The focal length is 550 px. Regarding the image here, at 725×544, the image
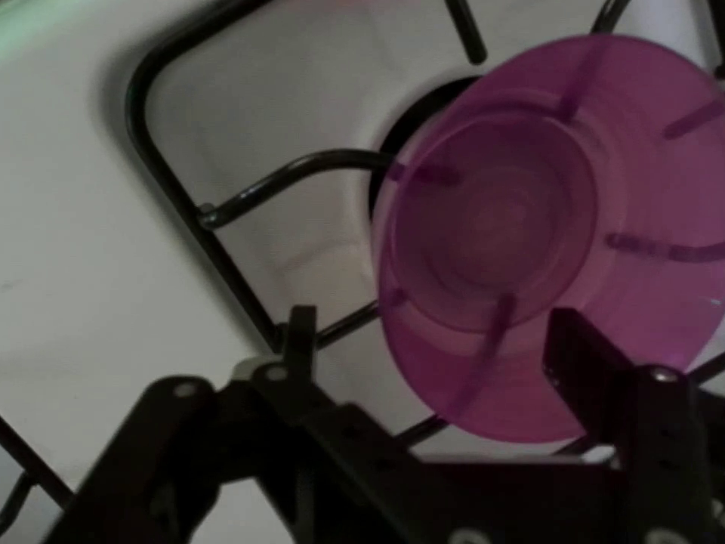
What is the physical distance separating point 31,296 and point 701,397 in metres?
0.214

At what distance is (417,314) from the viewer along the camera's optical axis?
21.3 centimetres

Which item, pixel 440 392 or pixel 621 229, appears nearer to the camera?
pixel 440 392

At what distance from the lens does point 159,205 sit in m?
0.207

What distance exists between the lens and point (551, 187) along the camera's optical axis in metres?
0.211

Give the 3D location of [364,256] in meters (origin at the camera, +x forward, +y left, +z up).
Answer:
(0.254, -0.001, 0.007)

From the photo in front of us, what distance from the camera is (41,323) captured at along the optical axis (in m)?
0.206

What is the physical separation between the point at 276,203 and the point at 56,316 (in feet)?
0.318

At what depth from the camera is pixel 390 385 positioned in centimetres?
27.4

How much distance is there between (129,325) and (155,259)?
0.095ft

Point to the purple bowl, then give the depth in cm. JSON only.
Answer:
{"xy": [558, 234], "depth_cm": 21.8}

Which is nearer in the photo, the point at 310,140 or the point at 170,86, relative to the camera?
the point at 170,86

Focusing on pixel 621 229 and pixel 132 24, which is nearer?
pixel 132 24

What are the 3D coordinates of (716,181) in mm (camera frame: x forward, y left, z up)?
(180, -110, 28)

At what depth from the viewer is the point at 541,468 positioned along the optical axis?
96 millimetres

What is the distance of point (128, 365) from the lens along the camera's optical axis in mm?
219

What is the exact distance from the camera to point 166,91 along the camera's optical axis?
19.9 cm

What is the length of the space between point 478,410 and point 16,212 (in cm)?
17.6

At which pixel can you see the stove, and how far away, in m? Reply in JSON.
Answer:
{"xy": [30, 242], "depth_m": 0.197}
